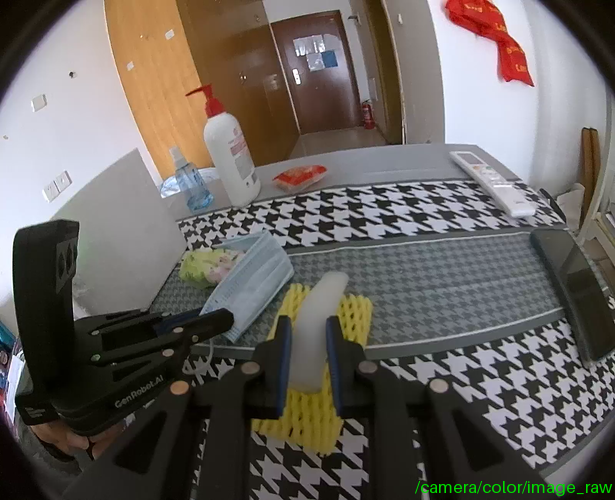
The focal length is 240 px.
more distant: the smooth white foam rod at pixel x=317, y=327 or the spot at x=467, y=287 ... the spot at x=467, y=287
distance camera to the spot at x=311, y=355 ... 11.4 cm
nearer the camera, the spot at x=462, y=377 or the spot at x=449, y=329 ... the spot at x=462, y=377
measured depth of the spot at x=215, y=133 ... 26.6 cm
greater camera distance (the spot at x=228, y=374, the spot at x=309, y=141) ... the spot at x=309, y=141
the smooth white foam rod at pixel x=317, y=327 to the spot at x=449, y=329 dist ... 10.2 cm
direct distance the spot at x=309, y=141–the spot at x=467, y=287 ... 335.1 cm
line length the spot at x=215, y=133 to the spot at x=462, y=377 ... 36.9 cm
